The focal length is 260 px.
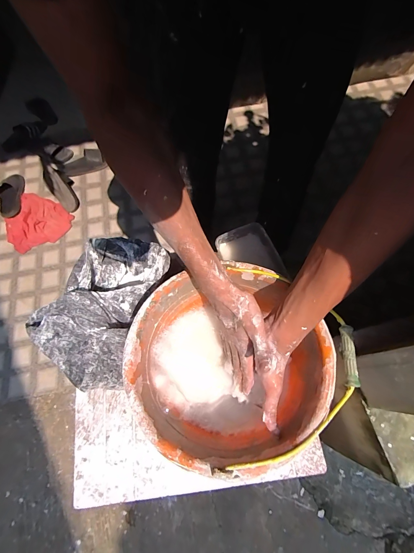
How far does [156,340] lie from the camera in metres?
0.426

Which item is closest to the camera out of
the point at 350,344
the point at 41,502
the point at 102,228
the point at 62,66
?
the point at 62,66

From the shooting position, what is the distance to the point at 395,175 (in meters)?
0.231

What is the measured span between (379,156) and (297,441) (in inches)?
12.53

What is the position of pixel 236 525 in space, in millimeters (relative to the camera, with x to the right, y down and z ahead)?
(87, 745, 790)

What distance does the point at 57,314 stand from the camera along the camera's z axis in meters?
0.414

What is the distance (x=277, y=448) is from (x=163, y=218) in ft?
1.020

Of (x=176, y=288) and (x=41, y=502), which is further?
(x=41, y=502)

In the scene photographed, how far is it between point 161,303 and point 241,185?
967 mm

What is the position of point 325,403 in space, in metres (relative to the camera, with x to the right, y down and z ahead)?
(0.146, 0.156, 0.325)

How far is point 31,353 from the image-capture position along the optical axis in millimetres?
979

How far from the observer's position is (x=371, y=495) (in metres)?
0.774

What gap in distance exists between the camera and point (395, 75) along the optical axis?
1371 millimetres

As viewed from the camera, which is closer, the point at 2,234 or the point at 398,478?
the point at 398,478

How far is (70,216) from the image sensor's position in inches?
47.65

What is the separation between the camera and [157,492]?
461 mm

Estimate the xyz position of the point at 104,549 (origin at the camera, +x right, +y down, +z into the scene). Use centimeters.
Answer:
(-30.2, 80.4, 77.8)

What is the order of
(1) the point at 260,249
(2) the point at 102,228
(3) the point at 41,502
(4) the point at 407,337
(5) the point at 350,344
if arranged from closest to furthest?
(5) the point at 350,344 < (4) the point at 407,337 < (1) the point at 260,249 < (3) the point at 41,502 < (2) the point at 102,228

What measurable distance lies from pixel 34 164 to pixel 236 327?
149.7 cm

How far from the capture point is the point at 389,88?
4.531 ft

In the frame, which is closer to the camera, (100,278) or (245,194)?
(100,278)

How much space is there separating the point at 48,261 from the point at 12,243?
0.221 meters

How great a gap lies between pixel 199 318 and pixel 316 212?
1.119 meters
